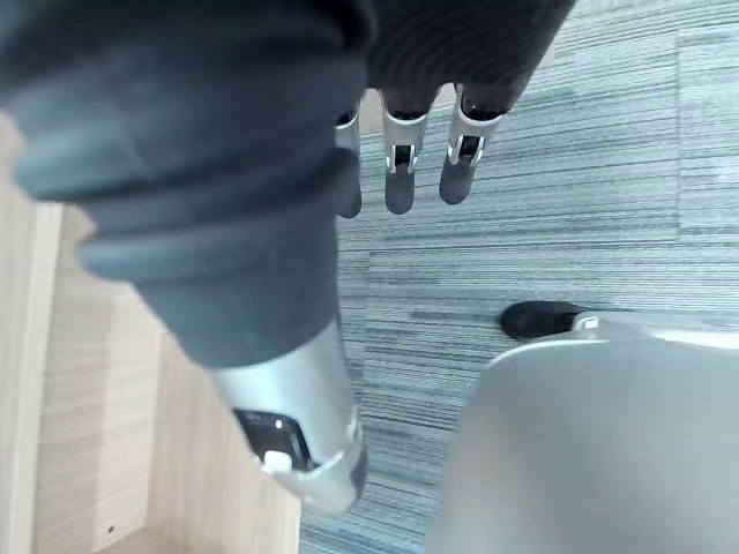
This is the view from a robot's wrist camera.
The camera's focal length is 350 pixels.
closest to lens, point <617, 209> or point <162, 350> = Point <617, 209>
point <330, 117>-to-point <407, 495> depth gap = 56.7 centimetres
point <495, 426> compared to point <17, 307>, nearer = Point <495, 426>
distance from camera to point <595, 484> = 11.1 centimetres
